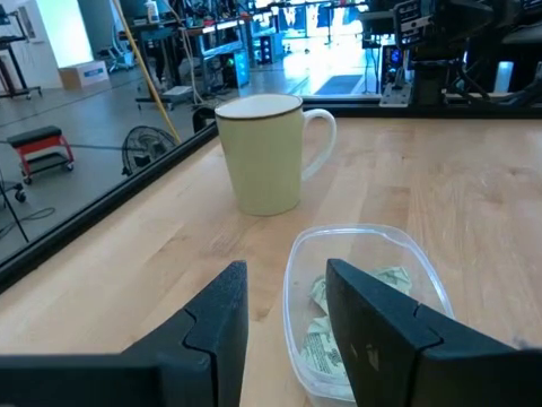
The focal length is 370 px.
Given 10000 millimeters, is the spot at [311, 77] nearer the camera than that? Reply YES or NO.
YES
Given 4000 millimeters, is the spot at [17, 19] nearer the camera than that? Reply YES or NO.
NO
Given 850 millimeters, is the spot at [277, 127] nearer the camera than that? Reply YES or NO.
YES
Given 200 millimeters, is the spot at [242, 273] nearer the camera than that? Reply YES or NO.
YES
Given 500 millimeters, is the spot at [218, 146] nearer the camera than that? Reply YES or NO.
NO
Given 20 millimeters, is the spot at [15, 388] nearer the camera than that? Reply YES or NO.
NO
